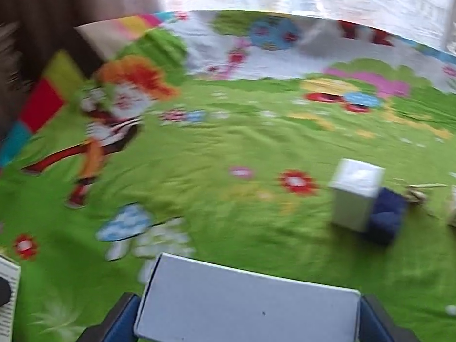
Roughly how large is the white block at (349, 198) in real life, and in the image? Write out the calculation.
True span ≈ 5.8 cm
Endpoints: (340, 226), (363, 162)
Span in the image = √((363 − 340)² + (226 − 162)²) = 68 px
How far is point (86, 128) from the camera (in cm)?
35.8
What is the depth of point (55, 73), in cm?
31.7
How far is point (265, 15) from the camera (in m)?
0.49
